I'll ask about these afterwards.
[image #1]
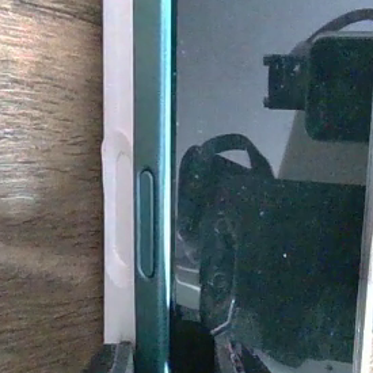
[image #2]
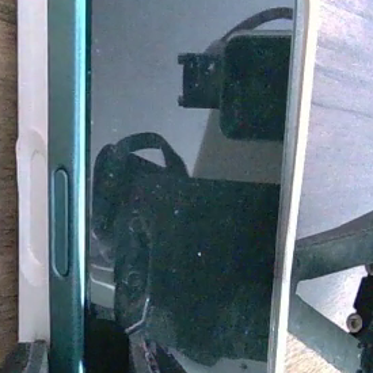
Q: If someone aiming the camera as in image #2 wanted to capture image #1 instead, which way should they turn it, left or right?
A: left
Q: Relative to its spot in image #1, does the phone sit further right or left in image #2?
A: left
